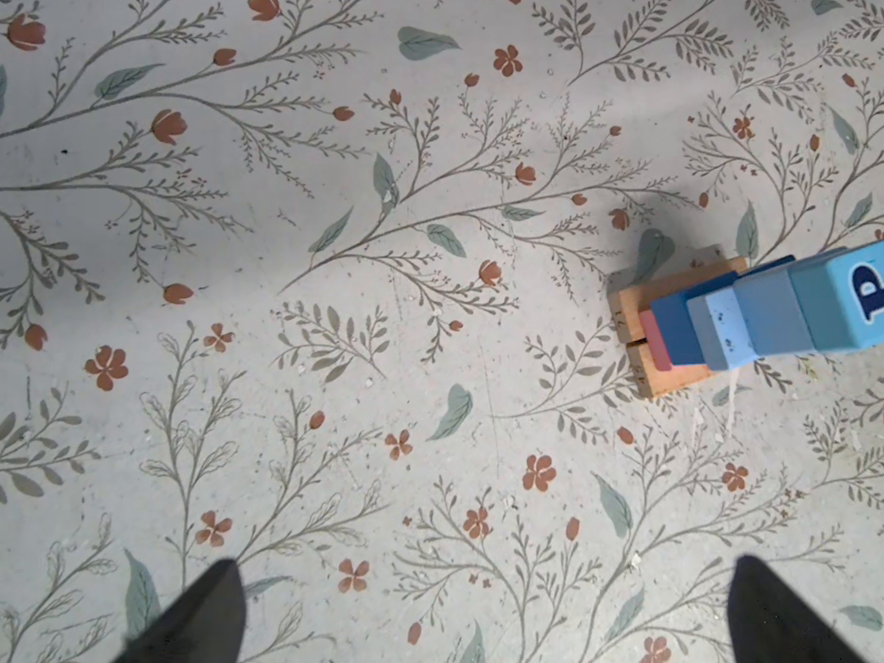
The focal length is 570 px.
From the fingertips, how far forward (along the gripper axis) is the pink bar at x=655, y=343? 16.9 centimetres
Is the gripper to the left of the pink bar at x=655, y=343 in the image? yes
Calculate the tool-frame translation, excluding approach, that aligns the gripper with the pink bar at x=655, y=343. 8.5 centimetres to the right, then 6.8 centimetres down
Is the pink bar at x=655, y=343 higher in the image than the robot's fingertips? yes
